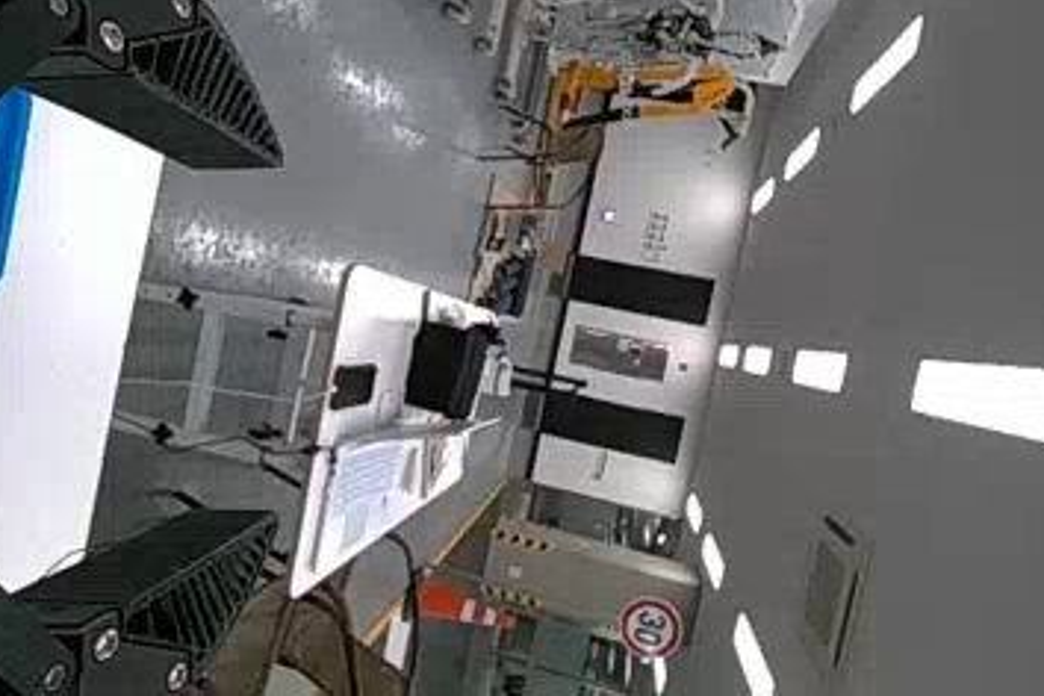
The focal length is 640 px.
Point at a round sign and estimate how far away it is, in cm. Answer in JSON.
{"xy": [650, 629], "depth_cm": 456.8}
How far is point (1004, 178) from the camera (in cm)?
295.3
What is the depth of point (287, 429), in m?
2.338
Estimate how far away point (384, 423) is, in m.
1.369
